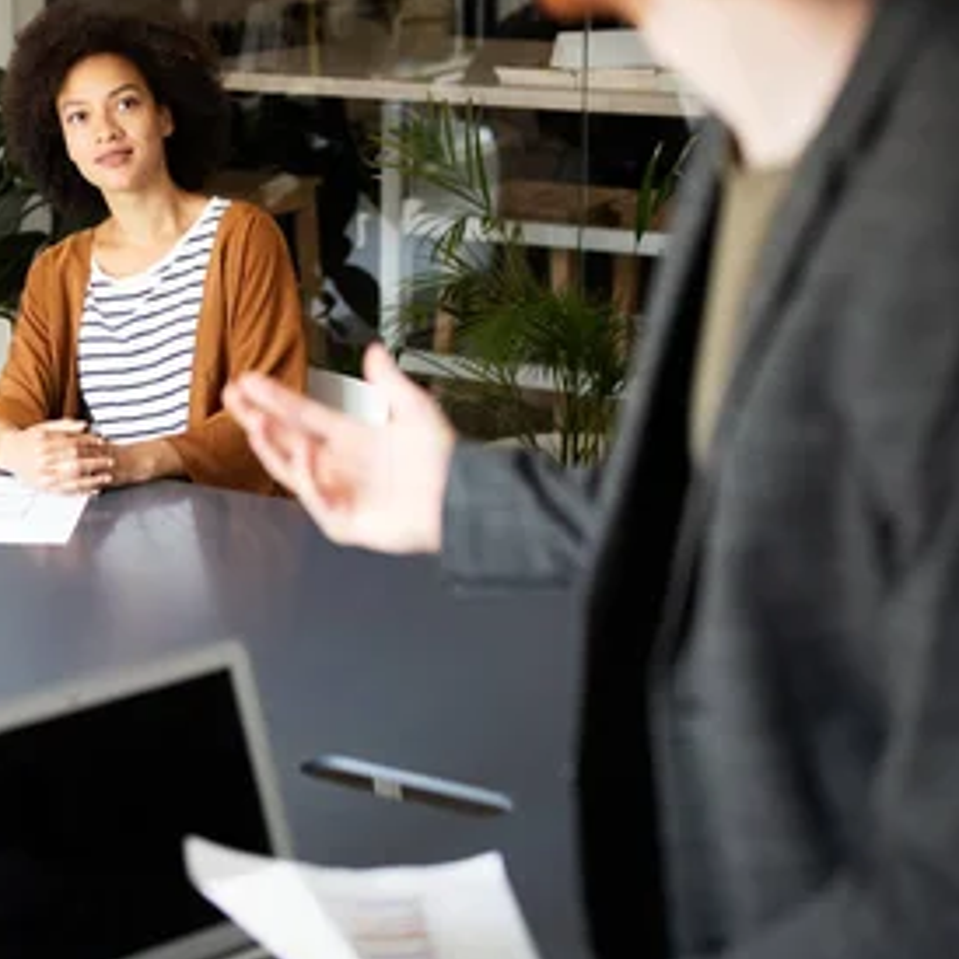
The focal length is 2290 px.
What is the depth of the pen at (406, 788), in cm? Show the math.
Edges: (301, 762), (512, 812)
Physical size across the view ≈ 18.0 cm
Apparent size = √((512 - 301)² + (812 - 762)²) = 217 px
Depth = focal length × physical size / apparent size = 2290 × 18.0 / 217 = 190.0 cm
